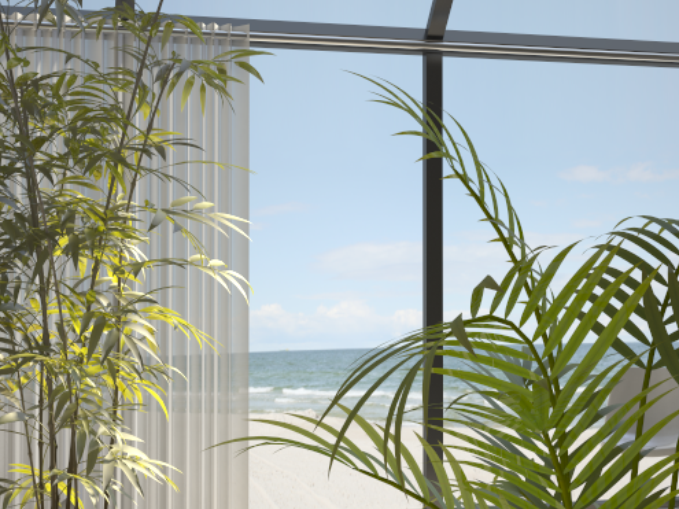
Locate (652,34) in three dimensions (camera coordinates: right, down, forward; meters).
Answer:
(4.09, -2.87, 15.77)

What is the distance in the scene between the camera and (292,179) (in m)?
15.6

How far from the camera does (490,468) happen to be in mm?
1375

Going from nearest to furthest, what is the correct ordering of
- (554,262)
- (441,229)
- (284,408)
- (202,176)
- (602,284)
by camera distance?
(554,262) < (602,284) < (202,176) < (441,229) < (284,408)

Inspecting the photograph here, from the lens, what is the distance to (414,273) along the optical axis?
51.7ft

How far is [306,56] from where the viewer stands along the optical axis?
15.7 meters

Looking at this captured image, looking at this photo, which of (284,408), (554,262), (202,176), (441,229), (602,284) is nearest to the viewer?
(554,262)

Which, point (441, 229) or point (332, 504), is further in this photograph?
point (332, 504)

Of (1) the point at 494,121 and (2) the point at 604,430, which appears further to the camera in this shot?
(1) the point at 494,121

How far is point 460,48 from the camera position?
522 cm

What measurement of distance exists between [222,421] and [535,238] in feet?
37.0

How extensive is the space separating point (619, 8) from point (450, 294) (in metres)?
4.34

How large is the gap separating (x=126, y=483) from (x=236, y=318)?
0.79m

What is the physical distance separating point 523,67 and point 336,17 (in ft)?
8.29

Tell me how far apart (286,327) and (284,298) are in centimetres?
37

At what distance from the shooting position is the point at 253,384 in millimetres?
15490

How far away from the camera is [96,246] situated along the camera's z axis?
2.39 meters

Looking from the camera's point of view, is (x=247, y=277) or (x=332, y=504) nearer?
(x=247, y=277)

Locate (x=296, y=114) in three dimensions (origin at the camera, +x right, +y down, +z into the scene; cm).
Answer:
(-54, -180, 1565)

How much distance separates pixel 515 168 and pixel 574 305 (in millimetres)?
14658

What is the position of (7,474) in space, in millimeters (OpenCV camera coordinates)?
(-1307, 865, 4826)

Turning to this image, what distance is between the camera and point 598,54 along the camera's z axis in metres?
5.37

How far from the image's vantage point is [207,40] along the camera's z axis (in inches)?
198
